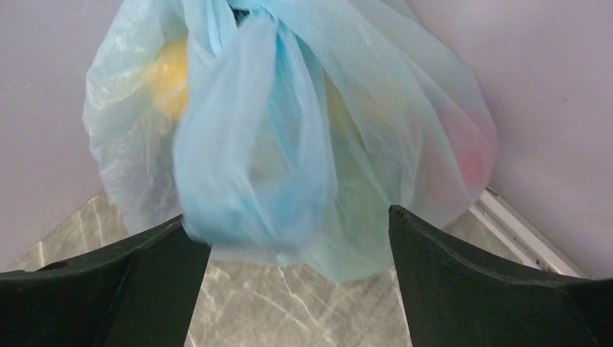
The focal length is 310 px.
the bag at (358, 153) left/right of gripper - Right
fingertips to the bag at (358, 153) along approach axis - 1.3 inches
